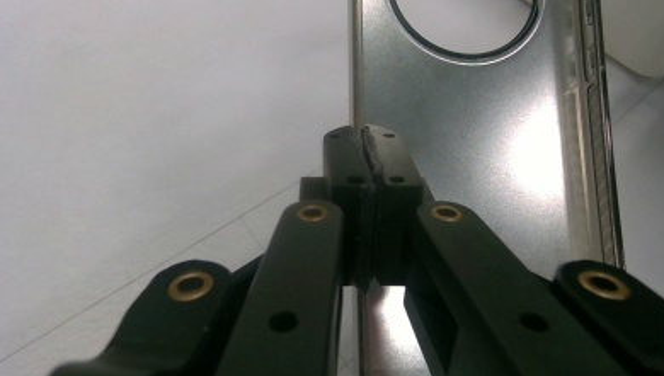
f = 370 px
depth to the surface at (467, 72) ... 112 mm
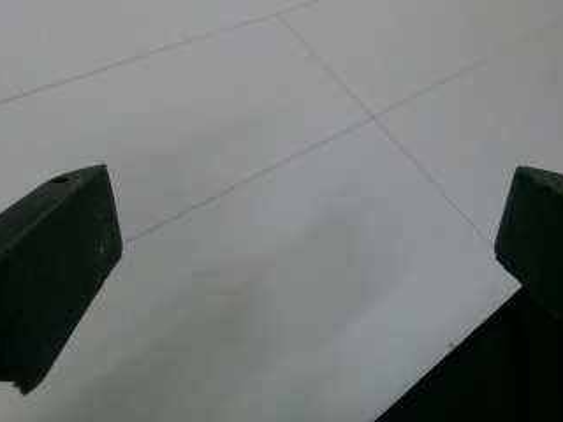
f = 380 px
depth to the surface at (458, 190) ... 190 mm
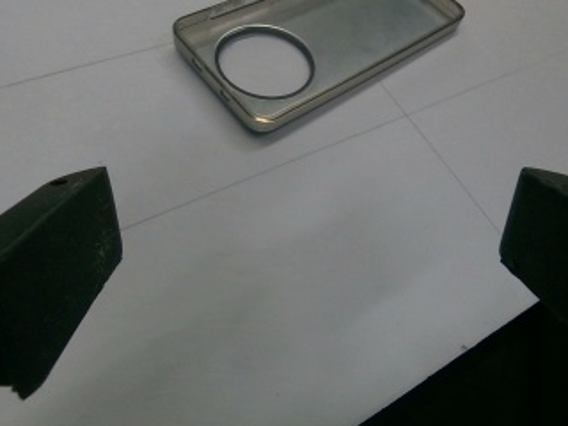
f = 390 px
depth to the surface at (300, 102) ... 188 mm
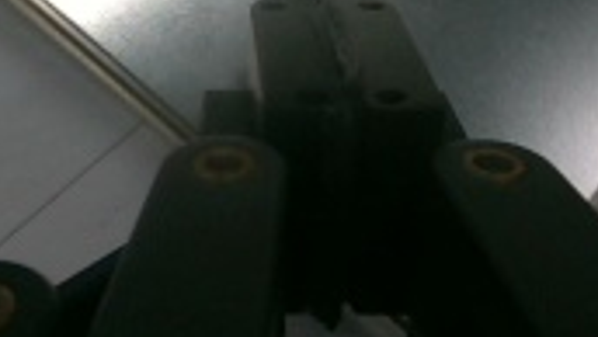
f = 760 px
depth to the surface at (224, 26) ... 111 mm
